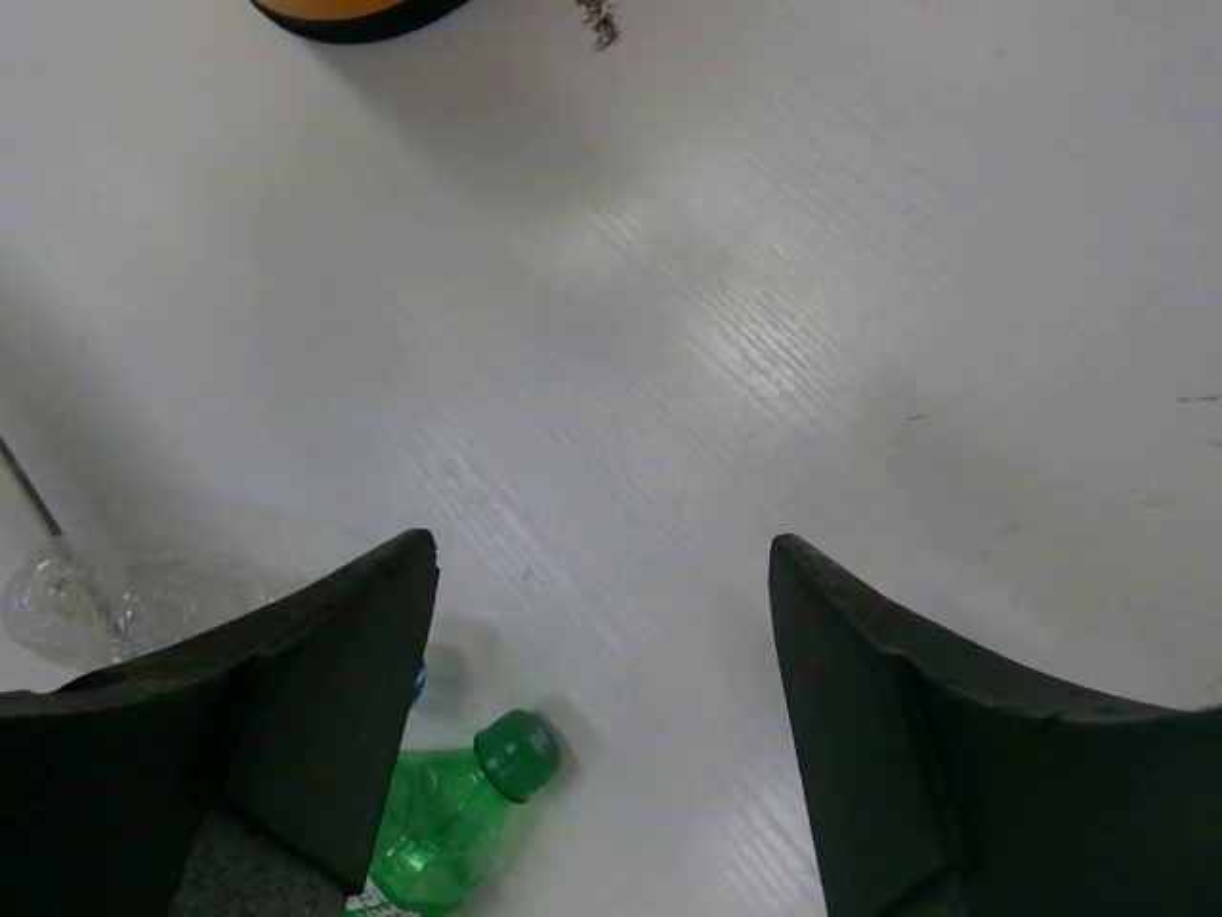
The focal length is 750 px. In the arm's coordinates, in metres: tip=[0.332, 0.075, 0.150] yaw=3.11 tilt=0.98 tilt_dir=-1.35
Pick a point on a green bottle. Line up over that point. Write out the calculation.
Green bottle: at (451, 801)
Where the gripper would land: (740, 529)
Gap right in the picture ~ -0.106 m
Gap up in the picture ~ -0.104 m
Picture right, in the arm's axes = (cos(yaw), sin(yaw)) = (cos(3.11), sin(3.11)) = (-1.000, 0.032)
Picture up, in the arm's axes = (-sin(yaw), cos(yaw)) = (-0.032, -1.000)
Move = gap right * picture right + gap up * picture up = -0.106 * (-1.000, 0.032) + (-0.104) * (-0.032, -1.000) = (0.109, 0.101) m
Target = tip + move = (0.332, 0.075) + (0.109, 0.101) = (0.441, 0.176) m
Length of the move = sqrt(0.109**2 + 0.101**2) = 0.149 m
Already lined up (within 0.02 m)? 0.149 >= 0.02, so no
